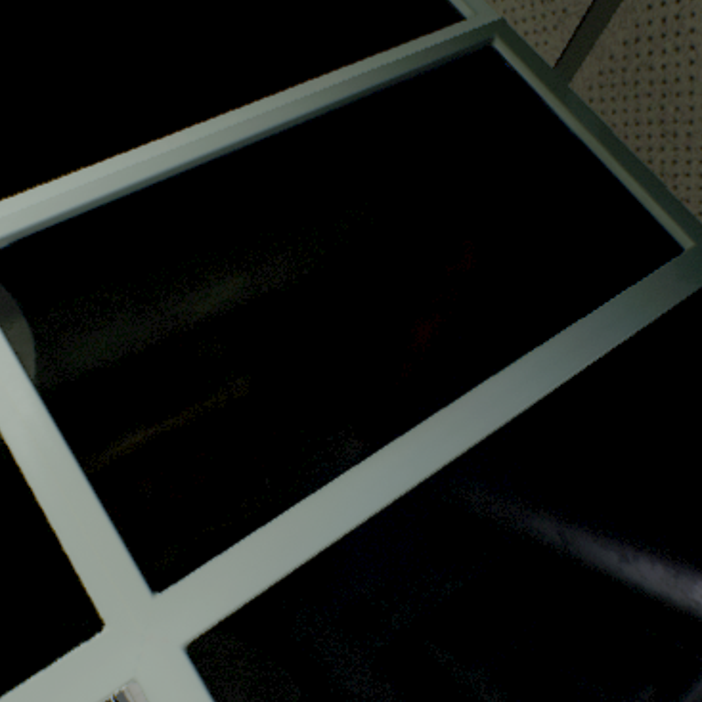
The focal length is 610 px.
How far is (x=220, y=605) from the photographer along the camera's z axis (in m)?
0.80

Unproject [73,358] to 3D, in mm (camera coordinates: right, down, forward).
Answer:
(-440, 15, 934)

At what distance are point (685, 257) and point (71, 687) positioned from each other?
1.28 metres

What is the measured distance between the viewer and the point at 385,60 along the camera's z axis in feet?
4.35

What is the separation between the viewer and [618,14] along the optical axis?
4.11 feet

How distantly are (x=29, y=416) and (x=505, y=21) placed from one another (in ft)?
4.26

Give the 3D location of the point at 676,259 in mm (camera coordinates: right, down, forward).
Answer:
(620, -170, 1248)

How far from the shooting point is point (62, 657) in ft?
2.47

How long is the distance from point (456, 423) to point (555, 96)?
0.80 m

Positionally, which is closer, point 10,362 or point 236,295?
point 10,362

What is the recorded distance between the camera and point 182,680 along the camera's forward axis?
0.75 meters

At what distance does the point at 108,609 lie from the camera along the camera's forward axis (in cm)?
77

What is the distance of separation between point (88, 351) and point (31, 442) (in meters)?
0.17

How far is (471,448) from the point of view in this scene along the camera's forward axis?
1.01m

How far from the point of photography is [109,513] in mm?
845

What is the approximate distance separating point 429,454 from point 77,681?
58cm

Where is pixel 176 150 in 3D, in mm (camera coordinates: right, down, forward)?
(-320, -359, 1116)

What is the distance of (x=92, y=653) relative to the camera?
0.74 meters

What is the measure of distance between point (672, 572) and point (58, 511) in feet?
3.09
